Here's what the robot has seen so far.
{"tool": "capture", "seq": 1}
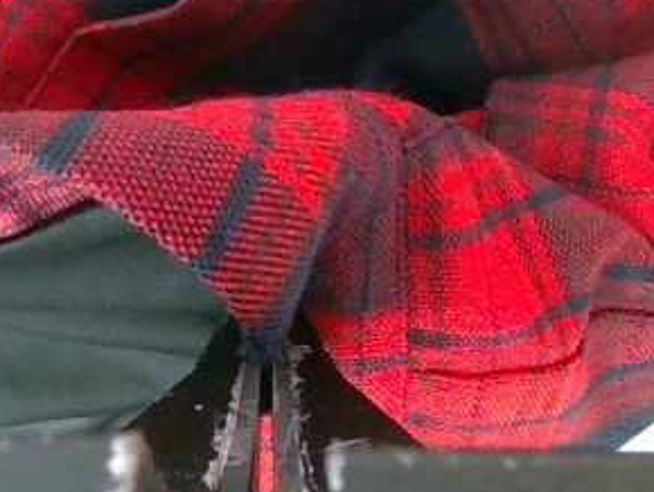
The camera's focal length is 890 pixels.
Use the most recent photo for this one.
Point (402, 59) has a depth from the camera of 20.4 centimeters.
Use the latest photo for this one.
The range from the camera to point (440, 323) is 16.5 centimeters.
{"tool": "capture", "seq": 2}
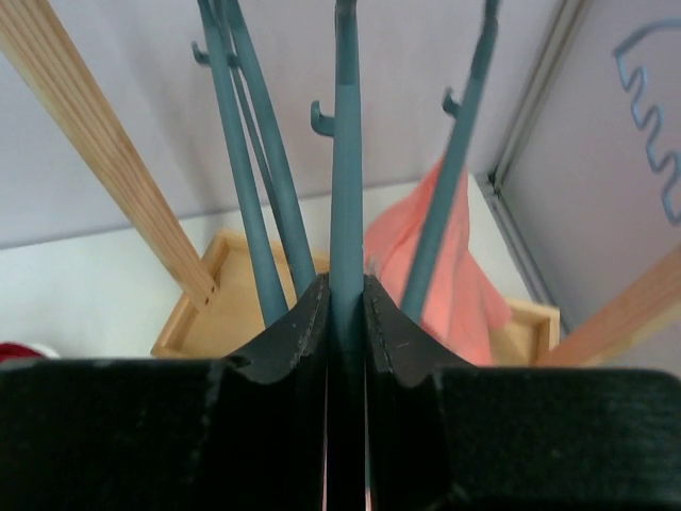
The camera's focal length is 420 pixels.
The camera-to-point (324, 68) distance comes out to 58.7 centimeters.
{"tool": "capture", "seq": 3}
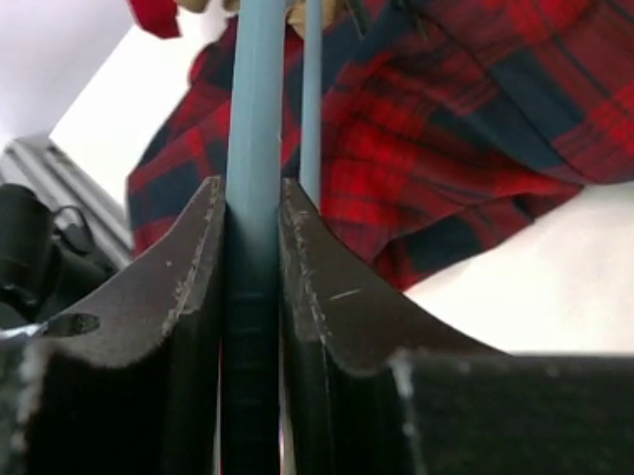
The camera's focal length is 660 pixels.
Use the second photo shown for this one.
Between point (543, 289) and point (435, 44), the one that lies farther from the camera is point (543, 289).
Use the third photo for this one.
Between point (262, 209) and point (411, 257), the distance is 26.7 centimeters.
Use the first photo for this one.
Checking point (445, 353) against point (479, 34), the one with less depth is point (445, 353).
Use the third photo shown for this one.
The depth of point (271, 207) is 13.9 centimeters.
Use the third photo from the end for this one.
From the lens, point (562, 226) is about 17.2 centimeters away.
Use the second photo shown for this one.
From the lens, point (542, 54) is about 63.6 centimeters away.
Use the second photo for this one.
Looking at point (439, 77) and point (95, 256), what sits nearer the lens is point (439, 77).
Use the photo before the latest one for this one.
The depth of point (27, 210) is 67.5 centimeters.
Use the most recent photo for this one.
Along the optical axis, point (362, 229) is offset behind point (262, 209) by 19.5 centimeters.
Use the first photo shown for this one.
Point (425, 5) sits 20.2 centimeters from the camera.
